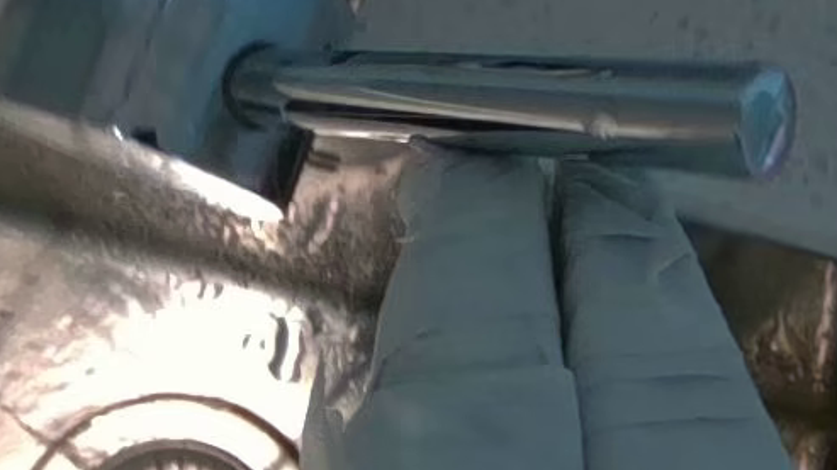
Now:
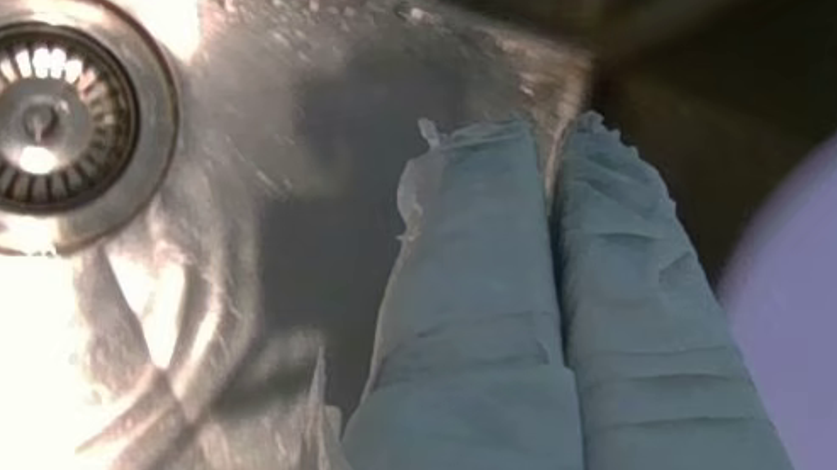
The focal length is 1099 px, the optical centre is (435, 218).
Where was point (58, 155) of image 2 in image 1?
out of view
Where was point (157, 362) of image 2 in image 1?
out of view
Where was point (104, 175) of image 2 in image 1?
out of view
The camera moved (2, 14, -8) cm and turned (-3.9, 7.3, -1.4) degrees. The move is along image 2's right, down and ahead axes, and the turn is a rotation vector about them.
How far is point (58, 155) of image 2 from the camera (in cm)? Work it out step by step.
Same point in image 1: out of view, so can't triangulate
Depth by eye ≈ 48.9 cm
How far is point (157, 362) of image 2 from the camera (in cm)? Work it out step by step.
Same point in image 1: out of view, so can't triangulate
Depth by eye ≈ 48.8 cm
